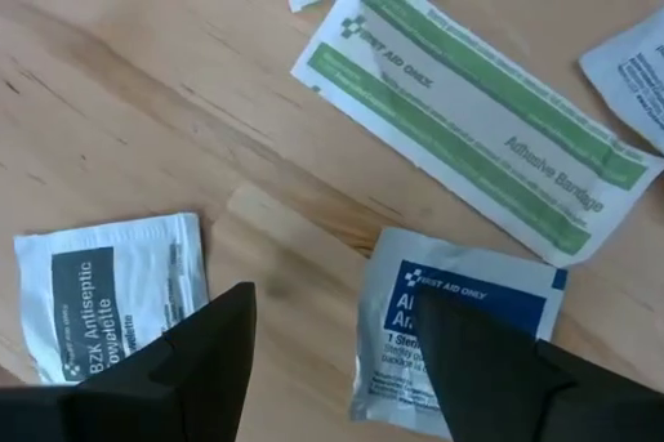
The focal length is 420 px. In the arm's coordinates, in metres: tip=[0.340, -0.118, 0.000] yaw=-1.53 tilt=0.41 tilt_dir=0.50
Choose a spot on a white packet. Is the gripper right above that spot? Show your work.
White packet: pixel (112, 275)
Going straight down, the gripper lands at: (347, 308)
Offset right in the image ≈ -0.065 m
Offset up in the image ≈ 0.009 m
Image right, in the arm's axes = (cos(yaw), sin(yaw)) = (cos(-1.53), sin(-1.53)) = (0.041, -0.999)
Image up, in the arm's axes = (-sin(yaw), cos(yaw)) = (0.999, 0.041)
Move = offset right × image right + offset up × image up = -0.065 × (0.041, -0.999) + 0.009 × (0.999, 0.041) = (0.006, 0.065) m
New position = tip + move = (0.340, -0.118) + (0.006, 0.065) = (0.346, -0.053) m
Length of the move = √(0.006² + 0.065²) = 0.065 m
Lined up (within 0.02 m)? 0.065 ≥ 0.02, so no
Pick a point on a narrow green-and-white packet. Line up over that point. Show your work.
Narrow green-and-white packet: pixel (495, 135)
Going straight down, the gripper lands at: (347, 308)
Offset right in the image ≈ 0.037 m
Offset up in the image ≈ 0.044 m
Image right, in the arm's axes = (cos(yaw), sin(yaw)) = (cos(-1.53), sin(-1.53)) = (0.041, -0.999)
Image up, in the arm's axes = (-sin(yaw), cos(yaw)) = (0.999, 0.041)
Move = offset right × image right + offset up × image up = 0.037 × (0.041, -0.999) + 0.044 × (0.999, 0.041) = (0.045, -0.035) m
New position = tip + move = (0.340, -0.118) + (0.045, -0.035) = (0.385, -0.153) m
Length of the move = √(0.045² + (-0.035)²) = 0.057 m
Lined up before moving (within 0.02 m)? 0.057 ≥ 0.02, so no
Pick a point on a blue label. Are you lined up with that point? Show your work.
Blue label: pixel (513, 304)
Going straight down, the gripper lands at: (347, 308)
Offset right in the image ≈ 0.041 m
Offset up in the image ≈ 0.001 m
Image right, in the arm's axes = (cos(yaw), sin(yaw)) = (cos(-1.53), sin(-1.53)) = (0.041, -0.999)
Image up, in the arm's axes = (-sin(yaw), cos(yaw)) = (0.999, 0.041)
Move = offset right × image right + offset up × image up = 0.041 × (0.041, -0.999) + 0.001 × (0.999, 0.041) = (0.003, -0.041) m
New position = tip + move = (0.340, -0.118) + (0.003, -0.041) = (0.343, -0.159) m
Length of the move = √(0.003² + (-0.041)²) = 0.041 m
Lined up (within 0.02 m)? 0.041 ≥ 0.02, so no
